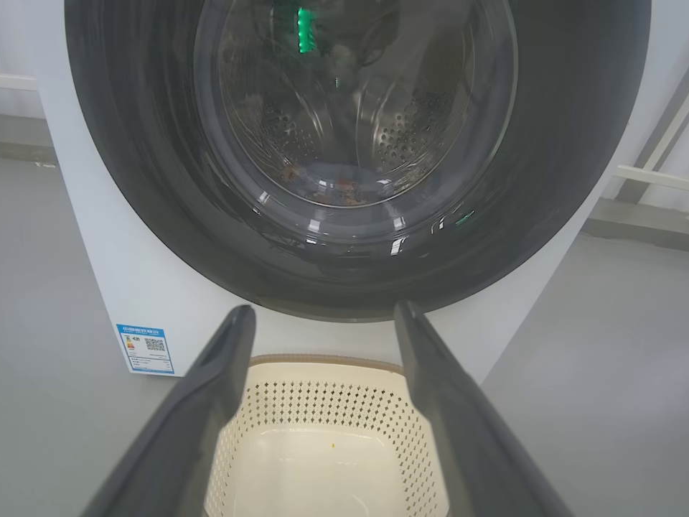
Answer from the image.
pixel (x=526, y=402) camera depth:
61.4 cm
which nearer pixel (x=598, y=235) or pixel (x=513, y=42):
pixel (x=513, y=42)
pixel (x=600, y=267) depth value:
105.8 cm
lens-to-pixel (x=629, y=219) distance:
125.2 cm
farther from lens, pixel (x=179, y=299) or pixel (x=300, y=411):
pixel (x=300, y=411)
pixel (x=598, y=235) to pixel (x=526, y=402) dist:
92.8 cm
dist pixel (x=513, y=42) to pixel (x=179, y=299):
44.6 cm
